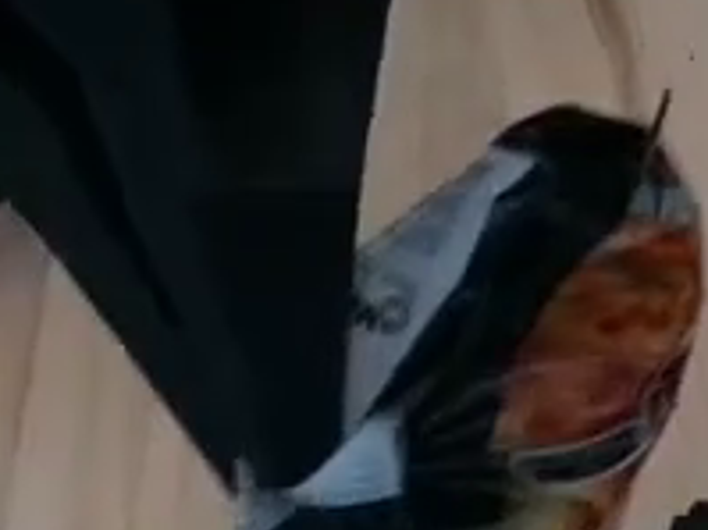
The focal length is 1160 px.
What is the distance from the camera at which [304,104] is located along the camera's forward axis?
143 millimetres

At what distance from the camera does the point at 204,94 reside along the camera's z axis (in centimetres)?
13.3

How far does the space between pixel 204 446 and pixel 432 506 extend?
2.8 cm

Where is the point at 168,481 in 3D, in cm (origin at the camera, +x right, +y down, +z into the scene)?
(-6.7, 8.0, 42.0)

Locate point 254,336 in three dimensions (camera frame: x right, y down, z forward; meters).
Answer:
(-0.011, 0.008, 0.131)

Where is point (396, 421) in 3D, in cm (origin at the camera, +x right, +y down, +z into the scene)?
(0.5, 1.8, 12.9)

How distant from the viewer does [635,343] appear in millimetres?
133

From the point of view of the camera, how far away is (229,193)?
133mm

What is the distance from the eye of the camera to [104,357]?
1.553 ft

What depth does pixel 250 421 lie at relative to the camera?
129mm

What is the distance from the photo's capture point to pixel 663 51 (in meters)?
0.483

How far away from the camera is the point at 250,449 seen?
0.130m

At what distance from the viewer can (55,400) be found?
46.6 centimetres
